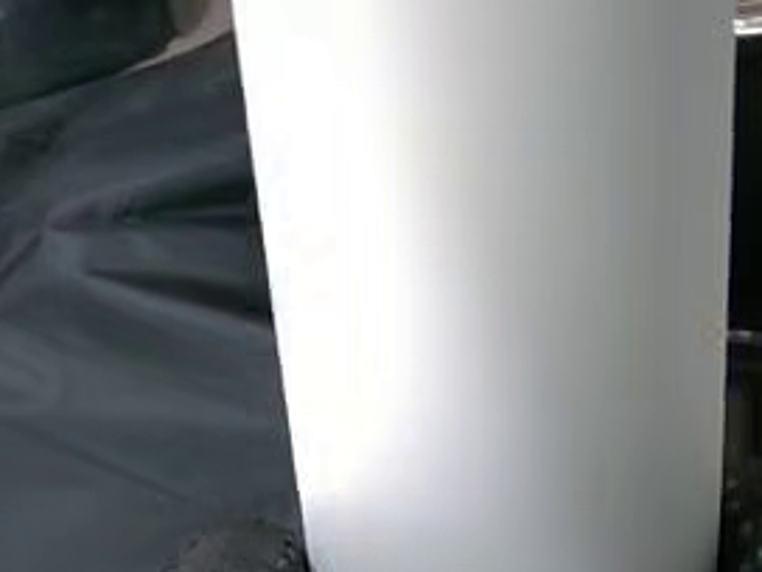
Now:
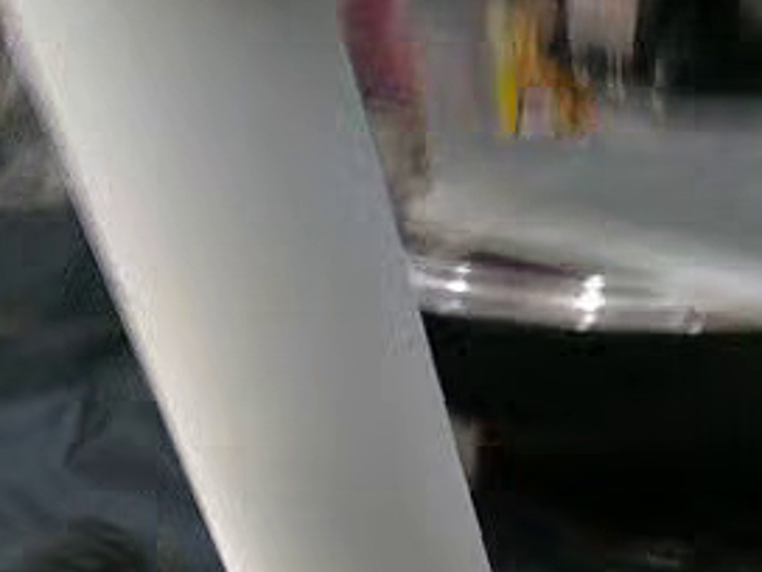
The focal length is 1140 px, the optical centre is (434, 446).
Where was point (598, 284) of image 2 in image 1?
out of view
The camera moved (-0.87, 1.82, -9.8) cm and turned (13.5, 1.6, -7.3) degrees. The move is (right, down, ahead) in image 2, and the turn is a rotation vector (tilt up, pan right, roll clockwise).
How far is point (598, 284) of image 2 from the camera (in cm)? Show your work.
Same point in image 1: out of view, so can't triangulate
Depth ≈ 44.0 cm
